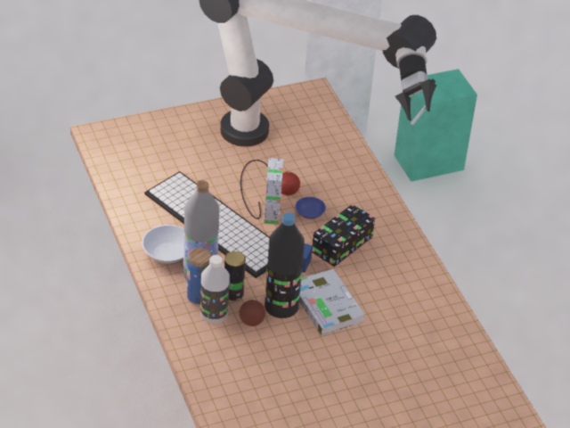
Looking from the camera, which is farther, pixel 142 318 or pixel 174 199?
pixel 142 318

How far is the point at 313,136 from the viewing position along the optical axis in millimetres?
4472

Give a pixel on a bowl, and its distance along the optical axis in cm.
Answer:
[165,243], 411.0 cm

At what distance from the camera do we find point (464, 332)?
3942mm

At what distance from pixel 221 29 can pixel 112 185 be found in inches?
20.41

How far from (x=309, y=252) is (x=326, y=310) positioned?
0.19 m

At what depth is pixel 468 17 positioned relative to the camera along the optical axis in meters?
6.39

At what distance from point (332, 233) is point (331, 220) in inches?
1.88

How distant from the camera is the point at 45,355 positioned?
4920 millimetres

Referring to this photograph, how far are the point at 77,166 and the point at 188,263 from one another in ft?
5.91

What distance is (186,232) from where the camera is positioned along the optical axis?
3908 millimetres

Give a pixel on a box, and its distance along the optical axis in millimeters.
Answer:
(343, 234), 4073 millimeters

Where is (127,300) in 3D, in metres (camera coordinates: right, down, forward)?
(-0.517, 0.282, 5.116)

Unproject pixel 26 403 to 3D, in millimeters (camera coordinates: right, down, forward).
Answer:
(-793, 580, 4772)

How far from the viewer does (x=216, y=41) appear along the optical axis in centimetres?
617.8

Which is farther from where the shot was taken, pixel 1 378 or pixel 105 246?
pixel 105 246

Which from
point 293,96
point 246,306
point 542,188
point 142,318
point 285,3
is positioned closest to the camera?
point 246,306

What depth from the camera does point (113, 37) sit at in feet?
20.21

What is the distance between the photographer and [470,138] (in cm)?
582.3
